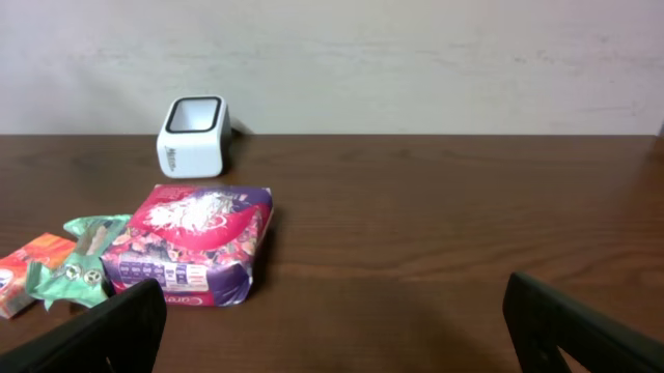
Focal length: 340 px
Query: Quick check: width of the pink pack? In metres, please.
Result: 0.121 meters
Query: Give the depth of the pink pack relative to the camera. In metres, please.
Result: 0.278 meters
